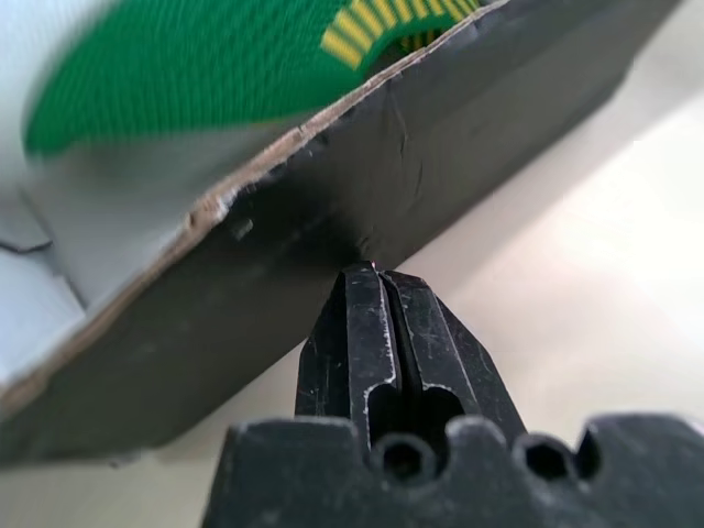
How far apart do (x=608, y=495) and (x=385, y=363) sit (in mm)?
30

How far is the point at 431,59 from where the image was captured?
0.068 metres

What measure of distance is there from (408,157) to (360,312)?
0.108 feet

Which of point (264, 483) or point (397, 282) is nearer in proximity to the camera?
point (264, 483)

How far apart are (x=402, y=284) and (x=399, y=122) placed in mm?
29

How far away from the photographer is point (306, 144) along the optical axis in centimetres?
6.4

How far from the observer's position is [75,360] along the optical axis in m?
0.066

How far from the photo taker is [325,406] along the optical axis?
0.062 meters

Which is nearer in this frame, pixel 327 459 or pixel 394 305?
pixel 327 459

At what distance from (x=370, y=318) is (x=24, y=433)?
0.239 feet

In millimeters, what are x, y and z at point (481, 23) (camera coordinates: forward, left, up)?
(68, -22, 38)

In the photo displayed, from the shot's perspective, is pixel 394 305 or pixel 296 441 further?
pixel 394 305

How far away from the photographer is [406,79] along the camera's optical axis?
6.7 cm

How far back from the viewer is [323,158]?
0.068 metres

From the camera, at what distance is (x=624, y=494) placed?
0.155ft

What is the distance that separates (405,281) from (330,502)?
0.143ft

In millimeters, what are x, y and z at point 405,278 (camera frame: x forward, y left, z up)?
(82, -11, -3)

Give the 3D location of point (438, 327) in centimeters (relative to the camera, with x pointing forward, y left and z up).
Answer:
(7.0, -1.5, -1.0)

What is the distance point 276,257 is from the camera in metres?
0.079

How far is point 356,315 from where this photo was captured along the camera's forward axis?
0.071 m

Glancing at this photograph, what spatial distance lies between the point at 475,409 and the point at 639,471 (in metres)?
0.019
